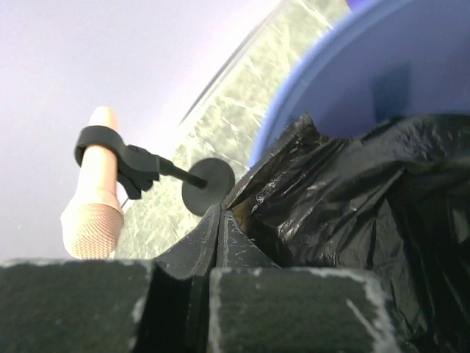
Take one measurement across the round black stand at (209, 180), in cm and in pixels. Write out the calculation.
Real size: about 10.8 cm
Endpoints: (185, 205), (227, 163)
Apparent size = sqrt((227 - 185)^2 + (205 - 163)^2) = 59 px
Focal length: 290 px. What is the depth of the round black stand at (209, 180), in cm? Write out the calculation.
Distance = focal length * real size / apparent size = 290 * 10.8 / 59 = 53.1 cm
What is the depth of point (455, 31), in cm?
17.8
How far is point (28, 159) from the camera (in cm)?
48.1
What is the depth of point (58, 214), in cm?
57.5
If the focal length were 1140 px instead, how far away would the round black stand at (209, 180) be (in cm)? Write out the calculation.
Distance = focal length * real size / apparent size = 1140 * 10.8 / 59 = 208.7 cm
